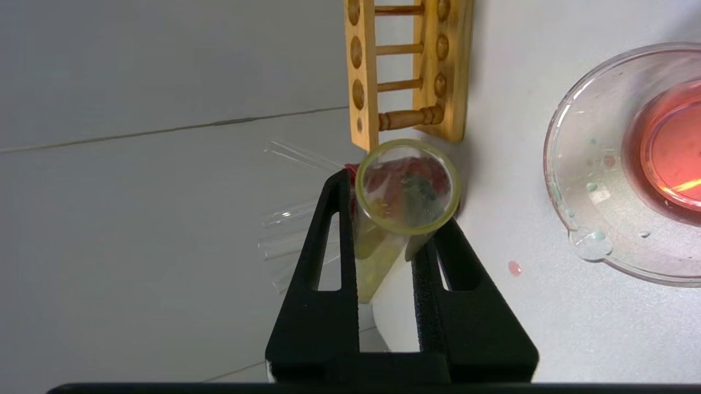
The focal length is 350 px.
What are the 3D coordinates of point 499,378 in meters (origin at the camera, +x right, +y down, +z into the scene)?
(0.029, 0.035, 0.066)

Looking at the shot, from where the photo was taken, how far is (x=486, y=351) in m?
0.067

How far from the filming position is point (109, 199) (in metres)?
0.421

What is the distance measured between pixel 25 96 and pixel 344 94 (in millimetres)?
348

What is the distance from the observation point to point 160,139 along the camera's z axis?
0.417 m

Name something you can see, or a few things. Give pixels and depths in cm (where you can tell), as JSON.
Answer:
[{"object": "low clear glass dish", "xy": [580, 180]}, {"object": "red droplet", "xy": [513, 268], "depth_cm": 27.0}]

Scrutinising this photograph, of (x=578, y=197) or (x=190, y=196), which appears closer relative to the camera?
(x=578, y=197)

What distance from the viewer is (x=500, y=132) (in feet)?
0.841

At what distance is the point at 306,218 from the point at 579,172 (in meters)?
0.395

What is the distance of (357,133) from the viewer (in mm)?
282

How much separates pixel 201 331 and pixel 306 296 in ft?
1.749

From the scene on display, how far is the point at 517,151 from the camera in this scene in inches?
9.62

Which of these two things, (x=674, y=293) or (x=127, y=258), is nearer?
(x=674, y=293)

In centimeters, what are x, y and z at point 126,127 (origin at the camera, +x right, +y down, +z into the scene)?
(-25.2, -7.6, 40.0)

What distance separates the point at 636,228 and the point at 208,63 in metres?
0.416

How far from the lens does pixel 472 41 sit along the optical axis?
0.868 feet

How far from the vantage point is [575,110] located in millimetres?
167

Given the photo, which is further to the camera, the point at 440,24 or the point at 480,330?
the point at 440,24
